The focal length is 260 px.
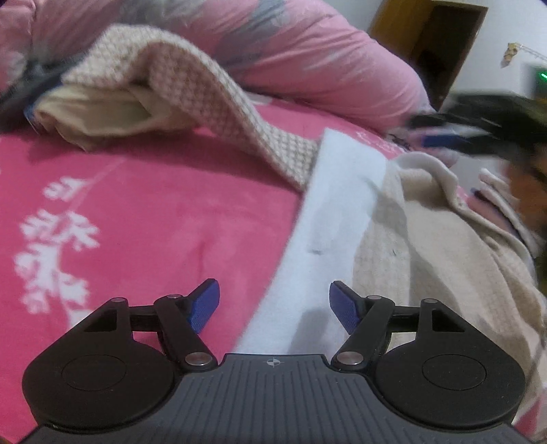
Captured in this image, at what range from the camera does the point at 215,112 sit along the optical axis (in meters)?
0.261

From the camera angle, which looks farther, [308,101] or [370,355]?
[308,101]

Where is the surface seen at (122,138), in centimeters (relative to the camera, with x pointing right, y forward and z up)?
(-19.5, 27.0, 11.0)

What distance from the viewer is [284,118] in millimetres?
535

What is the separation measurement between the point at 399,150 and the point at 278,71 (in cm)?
49.4

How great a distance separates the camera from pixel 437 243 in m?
0.338

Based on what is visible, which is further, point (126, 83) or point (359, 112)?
point (359, 112)

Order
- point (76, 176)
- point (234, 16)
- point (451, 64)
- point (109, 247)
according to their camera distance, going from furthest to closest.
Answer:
point (451, 64) > point (234, 16) > point (76, 176) > point (109, 247)

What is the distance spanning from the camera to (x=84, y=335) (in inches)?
2.45

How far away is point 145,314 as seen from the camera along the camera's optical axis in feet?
0.294

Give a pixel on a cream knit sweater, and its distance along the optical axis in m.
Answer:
[421,246], 0.315 m

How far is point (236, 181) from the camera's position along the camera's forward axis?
0.292 m

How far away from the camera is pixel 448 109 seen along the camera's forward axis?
7.86 inches

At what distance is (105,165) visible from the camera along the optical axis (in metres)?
0.224

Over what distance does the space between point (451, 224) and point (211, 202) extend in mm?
422

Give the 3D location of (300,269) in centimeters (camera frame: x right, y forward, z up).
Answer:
(2.1, 21.5, -3.9)

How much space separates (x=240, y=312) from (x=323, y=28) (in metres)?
0.638

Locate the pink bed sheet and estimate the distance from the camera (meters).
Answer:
[154,205], 0.212 meters

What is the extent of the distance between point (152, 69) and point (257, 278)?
0.787 feet
